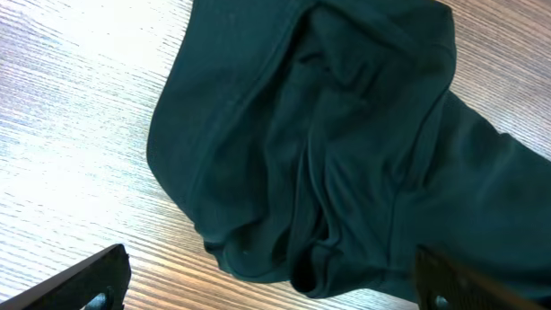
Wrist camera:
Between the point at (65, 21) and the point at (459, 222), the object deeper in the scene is the point at (459, 222).
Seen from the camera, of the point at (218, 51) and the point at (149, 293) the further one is the point at (149, 293).
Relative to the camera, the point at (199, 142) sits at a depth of 20.0 cm.
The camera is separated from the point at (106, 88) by 19.8 cm.
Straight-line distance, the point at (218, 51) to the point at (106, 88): 8.2 cm.
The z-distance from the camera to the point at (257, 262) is 22.2 cm.
